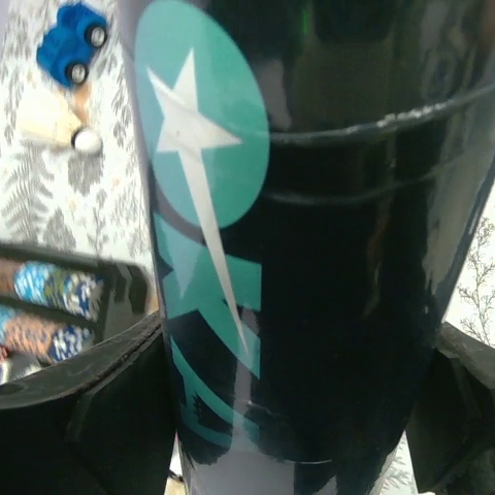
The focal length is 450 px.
**I'd like to know the width of the shuttlecock located at <50, 126>.
a. 3 cm
b. 5 cm**
b

**What is the distance between the camera and the shuttlecock located at <50, 126>?
a. 49 cm
b. 22 cm**
a

